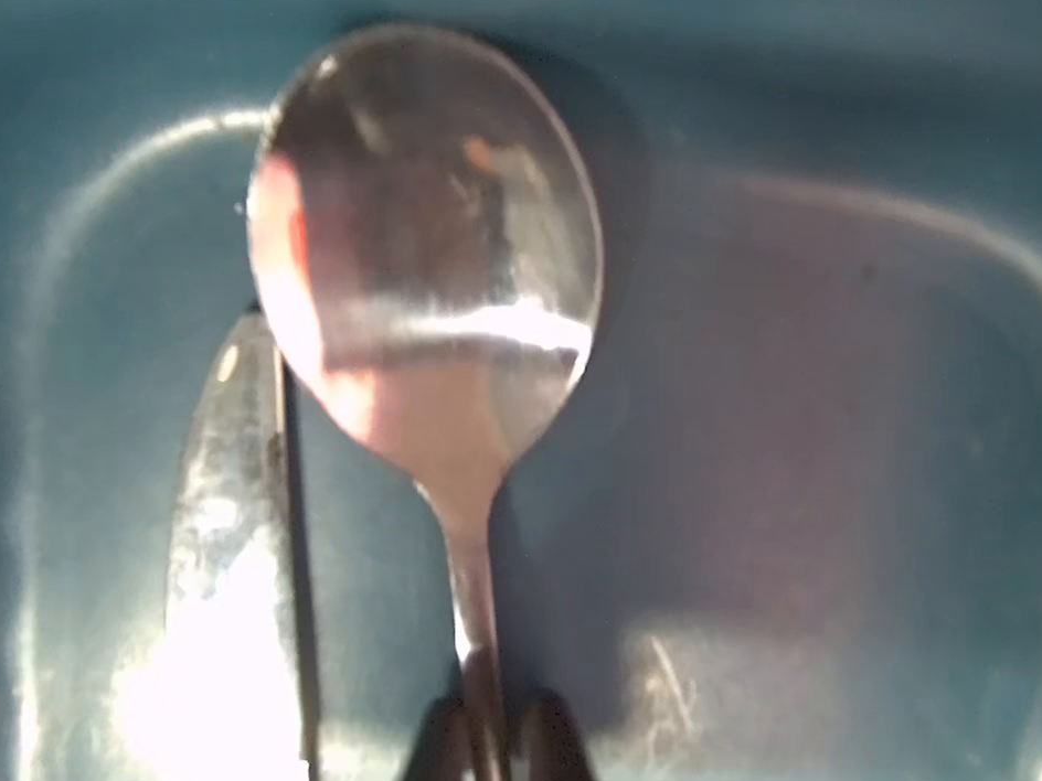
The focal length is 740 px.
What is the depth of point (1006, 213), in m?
0.08
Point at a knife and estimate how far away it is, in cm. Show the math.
Location: (238, 592)
Opposite edges: (166, 663), (297, 654)
Size in pixels = sqrt((297 - 166)**2 + (663 - 654)**2) = 131 px
Actual size ~ 1.6 cm
Depth = focal length * actual size / size in pixels = 740 * 1.6 / 131 = 9.0 cm
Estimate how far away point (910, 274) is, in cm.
8.2
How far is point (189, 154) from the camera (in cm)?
7.8
